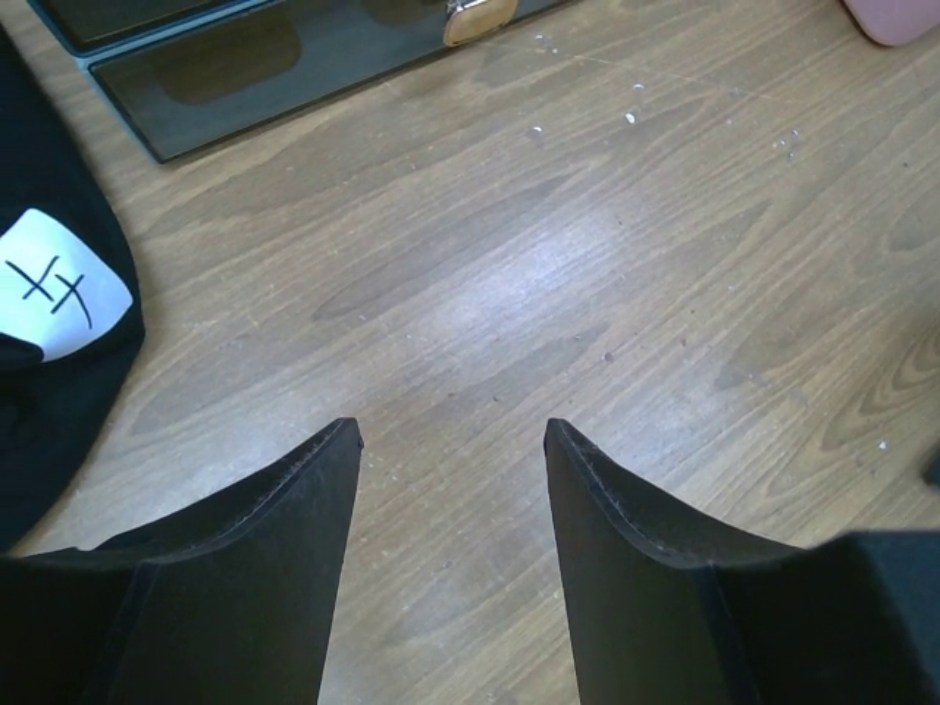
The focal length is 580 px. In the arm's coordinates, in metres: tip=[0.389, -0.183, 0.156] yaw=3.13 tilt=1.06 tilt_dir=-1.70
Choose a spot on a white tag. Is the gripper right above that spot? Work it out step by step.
White tag: pixel (63, 297)
Where the gripper would land: (405, 445)
Error right in the picture ≈ -0.129 m
Error up in the picture ≈ 0.052 m
Picture right, in the arm's axes = (cos(yaw), sin(yaw)) = (cos(3.13), sin(3.13)) = (-1.000, 0.012)
Picture up, in the arm's axes = (-sin(yaw), cos(yaw)) = (-0.012, -1.000)
Move = error right × picture right + error up × picture up = -0.129 × (-1.000, 0.012) + 0.052 × (-0.012, -1.000) = (0.128, -0.054) m
New position = tip + move = (0.389, -0.183) + (0.128, -0.054) = (0.517, -0.237) m
Length of the move = √(0.128² + (-0.054)²) = 0.139 m
Lined up (within 0.02 m)? 0.139 ≥ 0.02, so no
